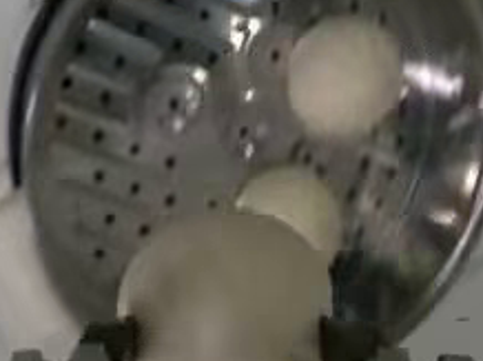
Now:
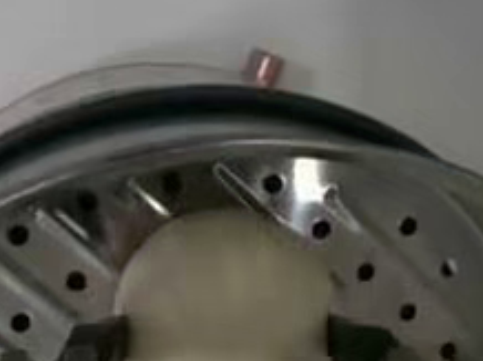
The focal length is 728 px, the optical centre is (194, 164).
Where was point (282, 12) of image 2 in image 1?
out of view
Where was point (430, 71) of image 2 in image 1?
out of view
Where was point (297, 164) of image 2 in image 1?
out of view
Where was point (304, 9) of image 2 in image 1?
out of view
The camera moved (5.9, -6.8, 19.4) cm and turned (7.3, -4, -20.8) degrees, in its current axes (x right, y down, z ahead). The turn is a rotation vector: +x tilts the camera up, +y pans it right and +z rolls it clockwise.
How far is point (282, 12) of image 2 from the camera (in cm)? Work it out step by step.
Same point in image 1: out of view, so can't triangulate
Depth ≈ 38.3 cm
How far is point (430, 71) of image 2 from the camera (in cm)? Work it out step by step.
Same point in image 1: out of view, so can't triangulate
Depth ≈ 40.7 cm
